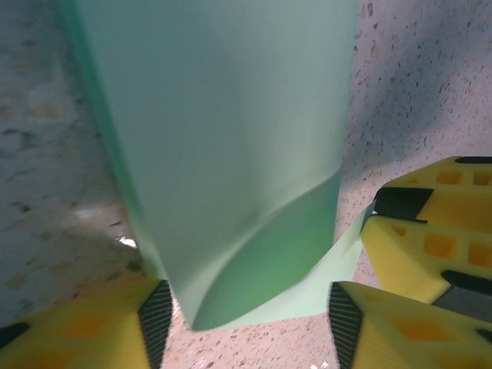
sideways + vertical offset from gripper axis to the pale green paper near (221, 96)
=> left 0.9 centimetres, up 5.6 centimetres
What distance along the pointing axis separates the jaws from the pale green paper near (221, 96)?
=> 2.0 centimetres
